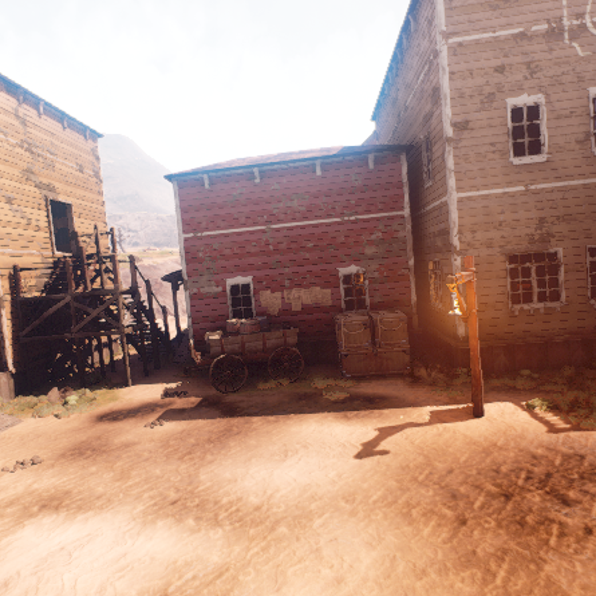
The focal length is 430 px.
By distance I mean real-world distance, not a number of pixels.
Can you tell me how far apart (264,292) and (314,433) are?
7.02m

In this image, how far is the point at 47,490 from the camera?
23.9 ft

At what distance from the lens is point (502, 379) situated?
450 inches

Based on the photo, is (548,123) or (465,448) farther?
(548,123)

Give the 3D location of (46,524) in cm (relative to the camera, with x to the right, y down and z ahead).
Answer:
(-382, 342, 625)

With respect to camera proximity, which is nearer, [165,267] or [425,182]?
[425,182]

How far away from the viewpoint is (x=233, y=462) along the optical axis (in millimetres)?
7906

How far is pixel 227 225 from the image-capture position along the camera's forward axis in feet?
49.4

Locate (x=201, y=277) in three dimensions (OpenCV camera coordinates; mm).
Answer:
(-3507, -725, 15241)

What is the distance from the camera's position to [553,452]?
7481 millimetres

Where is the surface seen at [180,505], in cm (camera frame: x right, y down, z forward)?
(-185, 322, 655)

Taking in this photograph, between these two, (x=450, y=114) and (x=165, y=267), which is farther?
(x=165, y=267)

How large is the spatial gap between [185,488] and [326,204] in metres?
10.5

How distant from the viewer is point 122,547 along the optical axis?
5.57 m

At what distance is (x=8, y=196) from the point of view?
569 inches

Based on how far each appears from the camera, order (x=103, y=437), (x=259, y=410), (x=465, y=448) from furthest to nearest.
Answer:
(x=259, y=410) → (x=103, y=437) → (x=465, y=448)

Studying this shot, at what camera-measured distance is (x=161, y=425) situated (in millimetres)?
10209

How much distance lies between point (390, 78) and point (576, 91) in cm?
808

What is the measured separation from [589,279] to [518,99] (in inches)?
199

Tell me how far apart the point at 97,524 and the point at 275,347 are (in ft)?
24.9

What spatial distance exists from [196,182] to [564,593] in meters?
14.2

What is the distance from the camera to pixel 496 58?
11498 mm

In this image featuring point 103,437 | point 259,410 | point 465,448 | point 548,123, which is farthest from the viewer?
point 548,123
